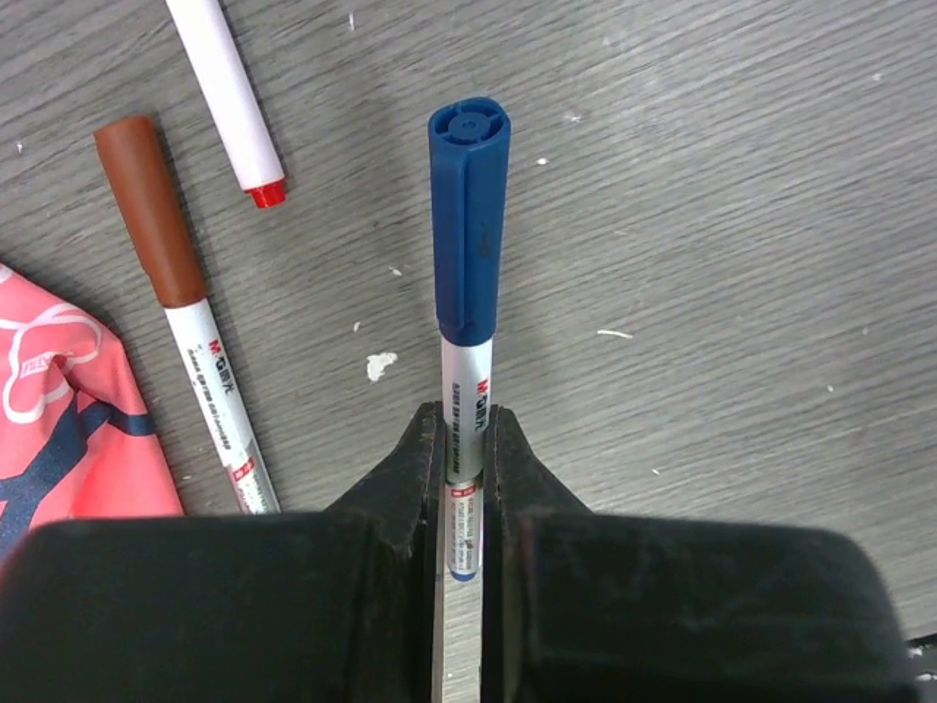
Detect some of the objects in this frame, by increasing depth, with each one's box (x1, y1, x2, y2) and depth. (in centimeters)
red marker: [167, 0, 287, 208]; 11.3 cm
brown marker: [95, 116, 280, 514]; 12.1 cm
pink cloth: [0, 264, 182, 557]; 13.9 cm

